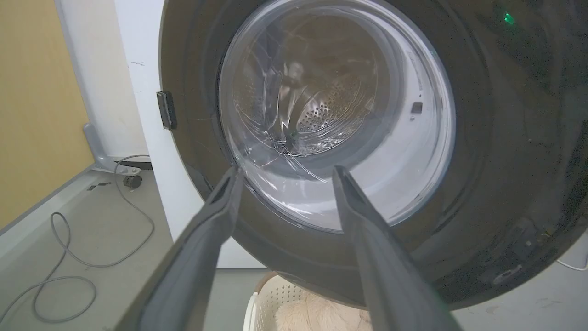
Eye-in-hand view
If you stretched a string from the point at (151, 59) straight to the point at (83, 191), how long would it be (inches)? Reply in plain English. From the point at (151, 59) to the point at (83, 191) it is 35.1 in.
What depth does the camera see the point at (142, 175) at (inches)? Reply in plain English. Relative to the camera, the point at (142, 175) sits at a depth of 39.6 in.
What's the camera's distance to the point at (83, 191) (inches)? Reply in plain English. Along the camera's viewing axis, the point at (83, 191) is 35.5 in out.
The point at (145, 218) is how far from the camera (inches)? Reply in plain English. The distance between the lens and the point at (145, 218) is 31.2 in.
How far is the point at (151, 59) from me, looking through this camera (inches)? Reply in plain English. The camera is separated from the point at (151, 59) by 13.7 in.
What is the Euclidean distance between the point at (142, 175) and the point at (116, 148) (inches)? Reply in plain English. The actual distance between the point at (142, 175) and the point at (116, 148) is close to 6.8 in.
